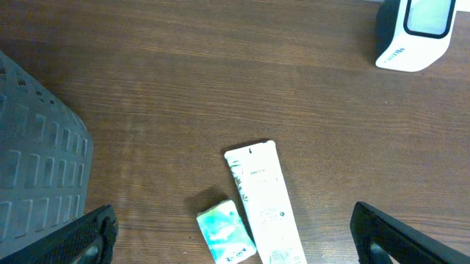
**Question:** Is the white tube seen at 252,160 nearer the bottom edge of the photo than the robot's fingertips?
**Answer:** no

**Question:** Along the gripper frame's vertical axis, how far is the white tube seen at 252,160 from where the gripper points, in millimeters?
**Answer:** down 110 millimeters

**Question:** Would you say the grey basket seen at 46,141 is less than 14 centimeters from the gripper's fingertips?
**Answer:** no

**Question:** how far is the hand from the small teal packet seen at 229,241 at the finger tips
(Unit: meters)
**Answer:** ~0.232 meters

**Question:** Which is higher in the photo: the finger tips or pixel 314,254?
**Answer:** the finger tips

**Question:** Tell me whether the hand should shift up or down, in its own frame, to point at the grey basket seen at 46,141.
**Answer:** down

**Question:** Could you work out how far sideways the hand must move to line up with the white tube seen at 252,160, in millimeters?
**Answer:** right 22 millimeters

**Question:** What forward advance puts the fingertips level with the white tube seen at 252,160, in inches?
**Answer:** ~8.4 inches

